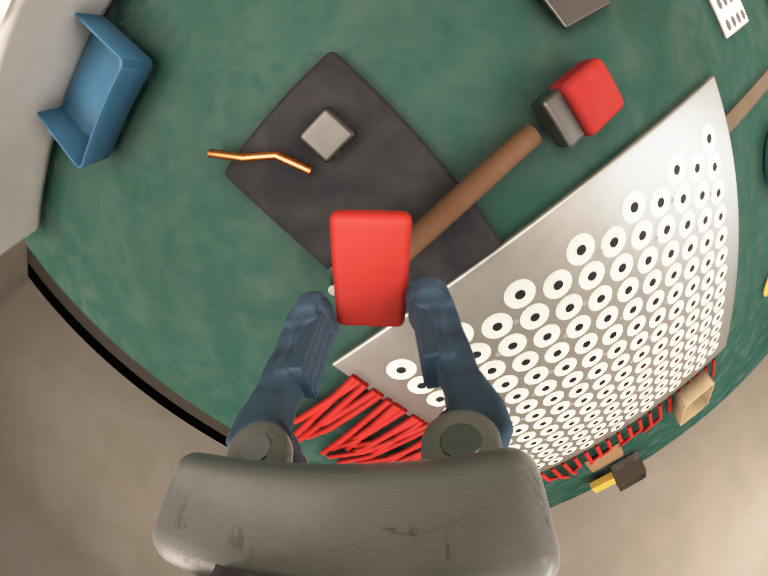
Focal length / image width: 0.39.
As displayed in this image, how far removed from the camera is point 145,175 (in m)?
0.228

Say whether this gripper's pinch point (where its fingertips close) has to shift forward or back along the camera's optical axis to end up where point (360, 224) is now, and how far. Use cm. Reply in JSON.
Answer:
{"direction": "back", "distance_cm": 2.5}

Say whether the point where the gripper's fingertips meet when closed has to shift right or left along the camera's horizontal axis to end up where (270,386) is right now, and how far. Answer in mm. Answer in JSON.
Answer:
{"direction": "left", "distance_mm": 29}

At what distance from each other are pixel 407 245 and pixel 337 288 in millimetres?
31

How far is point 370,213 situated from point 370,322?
4.4 cm

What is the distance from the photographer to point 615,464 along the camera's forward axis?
608 mm

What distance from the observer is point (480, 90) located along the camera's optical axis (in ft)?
0.644

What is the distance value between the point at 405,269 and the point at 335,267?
0.025 metres

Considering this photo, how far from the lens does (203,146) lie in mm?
219

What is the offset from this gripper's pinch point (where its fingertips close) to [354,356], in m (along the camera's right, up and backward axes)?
(-0.028, -0.070, -0.215)

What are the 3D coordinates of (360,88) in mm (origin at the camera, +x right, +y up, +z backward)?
(-17, 148, -190)

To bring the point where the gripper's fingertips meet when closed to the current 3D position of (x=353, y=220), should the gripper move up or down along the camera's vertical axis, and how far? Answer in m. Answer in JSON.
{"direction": "up", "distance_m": 0.030}

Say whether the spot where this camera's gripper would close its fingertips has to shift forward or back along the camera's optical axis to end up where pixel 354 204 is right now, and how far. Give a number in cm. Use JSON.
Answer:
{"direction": "forward", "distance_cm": 11.8}

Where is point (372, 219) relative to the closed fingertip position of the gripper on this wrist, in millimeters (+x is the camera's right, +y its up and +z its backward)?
(1, 31, 25)

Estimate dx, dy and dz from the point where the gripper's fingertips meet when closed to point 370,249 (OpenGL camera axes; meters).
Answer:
(0.001, 0.021, 0.020)

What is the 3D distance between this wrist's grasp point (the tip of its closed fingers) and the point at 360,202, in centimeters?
14.1

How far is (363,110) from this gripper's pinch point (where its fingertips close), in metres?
0.161

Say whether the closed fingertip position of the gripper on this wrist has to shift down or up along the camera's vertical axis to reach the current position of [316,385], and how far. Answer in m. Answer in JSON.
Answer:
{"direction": "down", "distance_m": 0.025}

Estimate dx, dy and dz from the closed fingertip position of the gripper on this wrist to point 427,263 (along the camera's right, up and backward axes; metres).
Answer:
(0.044, 0.030, -0.146)

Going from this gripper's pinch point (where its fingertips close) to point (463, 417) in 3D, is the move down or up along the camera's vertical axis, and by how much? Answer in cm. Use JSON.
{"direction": "down", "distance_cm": 2.2}
